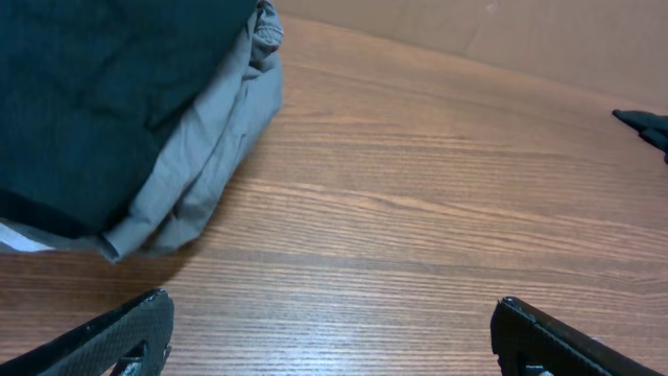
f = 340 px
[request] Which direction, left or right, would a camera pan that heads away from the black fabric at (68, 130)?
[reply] right
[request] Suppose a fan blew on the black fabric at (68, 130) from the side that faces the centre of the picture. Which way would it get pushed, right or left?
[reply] left
